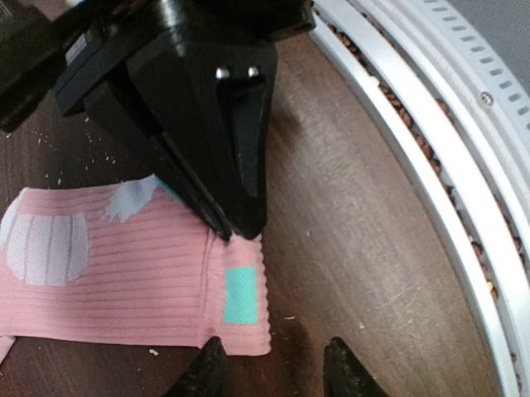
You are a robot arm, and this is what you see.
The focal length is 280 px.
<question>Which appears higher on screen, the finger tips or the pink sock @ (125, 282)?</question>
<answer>the pink sock @ (125, 282)</answer>
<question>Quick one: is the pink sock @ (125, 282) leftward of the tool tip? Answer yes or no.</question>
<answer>yes</answer>
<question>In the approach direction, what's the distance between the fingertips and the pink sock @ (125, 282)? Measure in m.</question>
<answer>0.032 m</answer>
